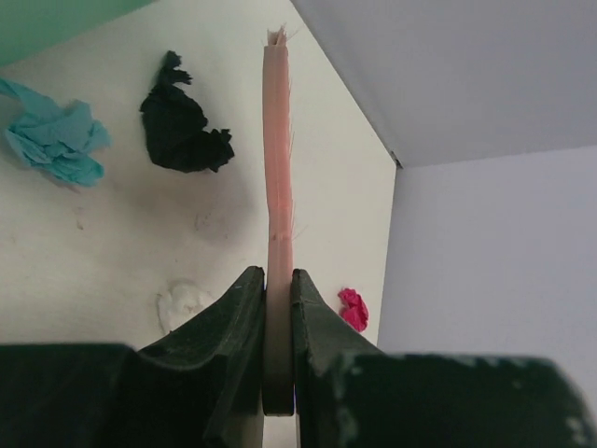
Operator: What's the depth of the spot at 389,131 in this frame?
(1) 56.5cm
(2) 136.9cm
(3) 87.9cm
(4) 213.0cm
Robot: (1)
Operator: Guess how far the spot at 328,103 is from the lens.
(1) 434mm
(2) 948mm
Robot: (1)
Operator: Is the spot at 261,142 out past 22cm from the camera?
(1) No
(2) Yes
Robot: (2)
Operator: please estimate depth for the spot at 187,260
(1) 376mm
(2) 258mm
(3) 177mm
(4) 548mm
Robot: (2)
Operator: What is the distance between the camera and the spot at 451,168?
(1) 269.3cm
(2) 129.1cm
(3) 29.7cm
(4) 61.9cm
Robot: (4)
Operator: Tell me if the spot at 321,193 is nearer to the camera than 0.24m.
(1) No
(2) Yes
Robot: (1)
